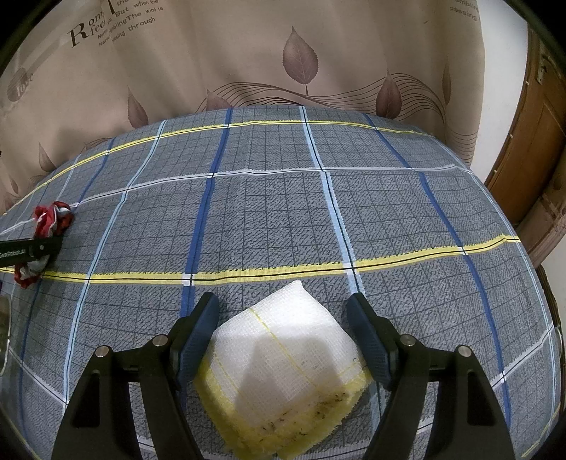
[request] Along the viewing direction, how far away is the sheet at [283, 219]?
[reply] 15.9 centimeters.
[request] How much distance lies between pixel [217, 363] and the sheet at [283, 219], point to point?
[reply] 10.7 centimeters.
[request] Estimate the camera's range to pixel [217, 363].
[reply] 8.6 centimeters.
